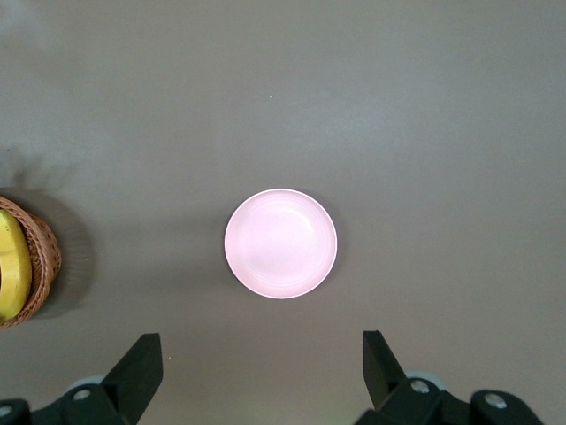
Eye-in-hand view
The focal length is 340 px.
the depth at point (87, 237)? Reply in plain English.
Point (87, 237) is at a depth of 63.5 centimeters.
From this vantage point, how far off is point (126, 117)? Reply in plain English.
Looking through the camera, point (126, 117) is about 60.1 centimeters away.
camera to point (248, 367) distance pls
Reply in plain English.
The camera depth at point (248, 367) is 66.3 centimeters.
Let me know the depth of point (279, 199). Reply in plain English.
The estimated depth of point (279, 199) from the camera is 60.4 centimeters.
Depth to point (19, 96), please. Reply in plain English.
The range from the camera to point (19, 96) is 60.1 centimeters.
